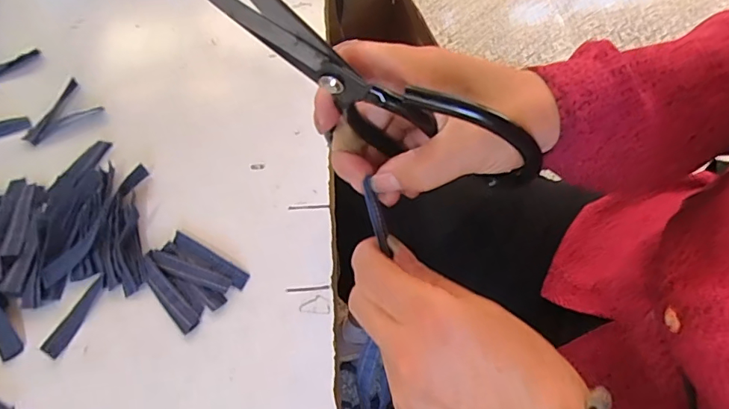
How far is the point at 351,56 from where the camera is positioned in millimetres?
239

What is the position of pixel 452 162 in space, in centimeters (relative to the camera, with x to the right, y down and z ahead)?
(4.3, -2.1, 23.7)

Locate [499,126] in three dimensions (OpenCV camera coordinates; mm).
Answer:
(62, -36, 225)

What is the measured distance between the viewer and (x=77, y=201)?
1.060 feet

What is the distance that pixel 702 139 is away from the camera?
29.1 centimetres

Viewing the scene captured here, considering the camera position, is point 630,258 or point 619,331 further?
point 630,258

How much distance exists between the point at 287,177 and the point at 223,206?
4.7 centimetres

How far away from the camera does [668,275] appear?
0.29m

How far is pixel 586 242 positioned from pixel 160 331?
0.40 m

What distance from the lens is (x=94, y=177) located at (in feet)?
1.10

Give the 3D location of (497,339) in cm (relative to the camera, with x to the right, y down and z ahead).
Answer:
(5.9, 6.0, 21.7)

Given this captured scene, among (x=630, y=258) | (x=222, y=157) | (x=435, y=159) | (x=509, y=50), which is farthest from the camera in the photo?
(x=509, y=50)

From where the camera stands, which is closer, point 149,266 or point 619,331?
point 149,266

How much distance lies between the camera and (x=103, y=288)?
12.02 inches

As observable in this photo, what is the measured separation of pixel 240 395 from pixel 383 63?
20.0cm

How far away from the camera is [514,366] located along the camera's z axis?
8.26 inches

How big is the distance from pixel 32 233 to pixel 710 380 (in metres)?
0.39

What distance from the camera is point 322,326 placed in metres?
0.29

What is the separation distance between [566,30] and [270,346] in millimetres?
1406

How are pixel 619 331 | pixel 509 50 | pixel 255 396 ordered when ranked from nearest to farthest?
1. pixel 255 396
2. pixel 619 331
3. pixel 509 50

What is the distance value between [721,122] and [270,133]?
11.29 inches

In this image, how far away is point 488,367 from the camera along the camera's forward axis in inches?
8.20

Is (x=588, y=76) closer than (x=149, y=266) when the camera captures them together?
Yes
